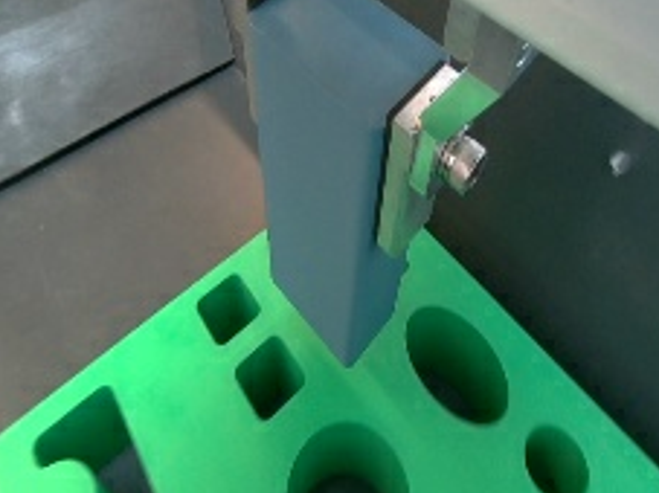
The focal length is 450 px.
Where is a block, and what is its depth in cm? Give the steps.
Position in the image: (195, 468)
Endpoints: (15, 424), (614, 424)
Size in pixels = 614 - 15 = 599 px
Actual size: about 27.6 cm
Distance from the camera = focal length * actual size / size in pixels = 450 * 27.6 / 599 = 20.7 cm
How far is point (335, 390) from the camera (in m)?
0.21
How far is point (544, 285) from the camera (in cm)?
23.5
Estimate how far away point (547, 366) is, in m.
0.22
